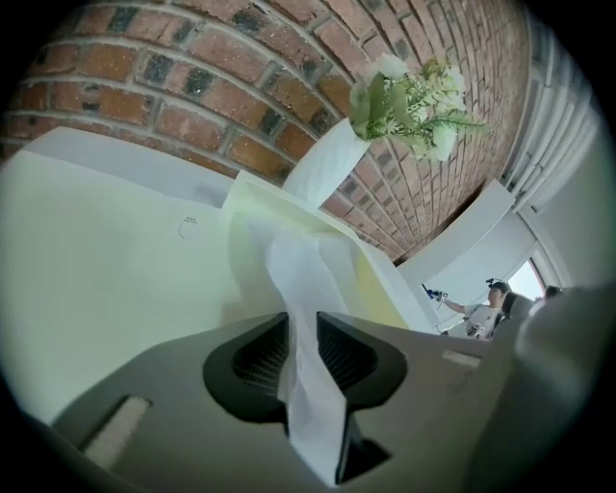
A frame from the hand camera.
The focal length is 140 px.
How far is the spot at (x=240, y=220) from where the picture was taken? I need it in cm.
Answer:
Approximately 15.5 centimeters
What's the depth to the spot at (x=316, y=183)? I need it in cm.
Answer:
Approximately 20.8 centimeters
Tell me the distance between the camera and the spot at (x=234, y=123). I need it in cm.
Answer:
Approximately 16.8 centimeters
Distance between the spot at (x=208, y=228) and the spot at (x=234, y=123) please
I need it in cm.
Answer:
Approximately 16.9 centimeters
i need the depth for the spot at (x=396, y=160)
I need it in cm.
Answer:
Approximately 32.7 centimeters
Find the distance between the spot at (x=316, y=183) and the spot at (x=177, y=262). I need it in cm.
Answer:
Approximately 19.5 centimeters
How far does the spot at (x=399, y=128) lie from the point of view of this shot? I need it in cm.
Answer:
Approximately 12.7 centimeters
